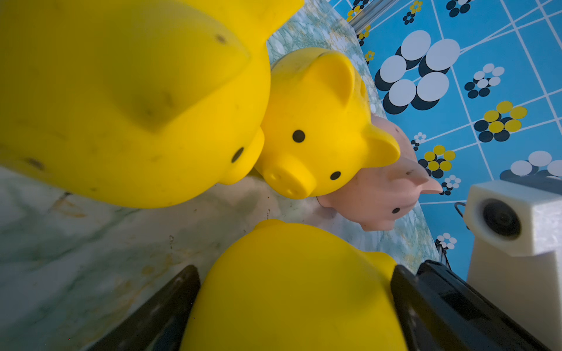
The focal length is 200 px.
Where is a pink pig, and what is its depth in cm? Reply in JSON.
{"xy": [379, 195], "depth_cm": 18.1}
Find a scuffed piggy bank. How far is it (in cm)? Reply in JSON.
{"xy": [325, 142], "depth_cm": 12.2}
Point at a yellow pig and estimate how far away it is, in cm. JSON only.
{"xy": [135, 83], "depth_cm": 4.7}
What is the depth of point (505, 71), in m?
0.477
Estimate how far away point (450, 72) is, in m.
0.547
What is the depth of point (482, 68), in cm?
50.3
